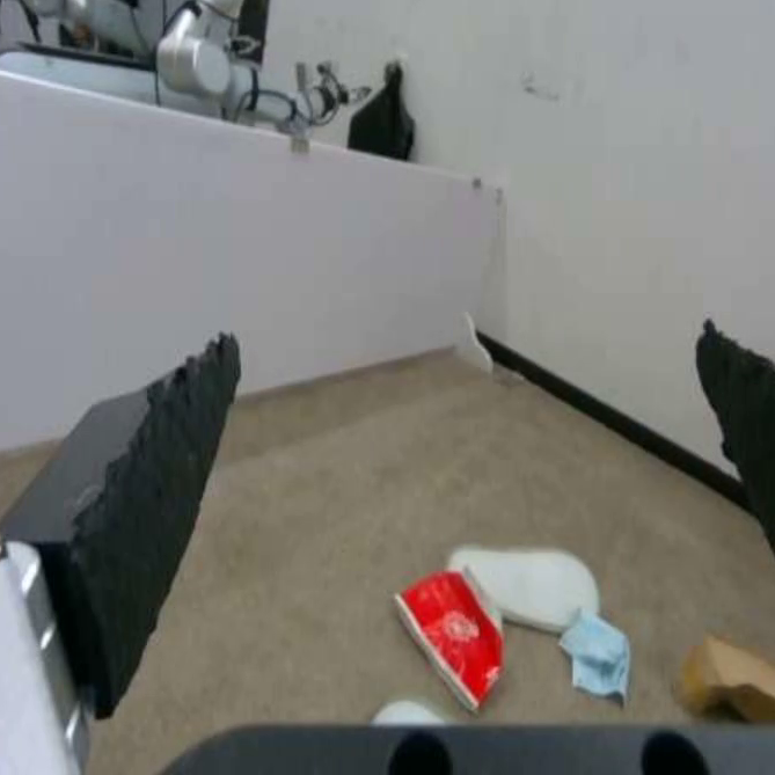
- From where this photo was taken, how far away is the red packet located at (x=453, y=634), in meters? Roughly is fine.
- Somewhere near 0.75 meters.
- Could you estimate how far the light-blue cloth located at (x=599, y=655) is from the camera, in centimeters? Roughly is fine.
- I'd say 81 centimeters.
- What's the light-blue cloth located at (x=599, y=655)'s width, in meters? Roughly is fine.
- 0.10 meters or so.
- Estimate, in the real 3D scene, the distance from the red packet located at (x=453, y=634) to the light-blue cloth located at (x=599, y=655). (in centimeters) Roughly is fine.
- Around 22 centimeters.
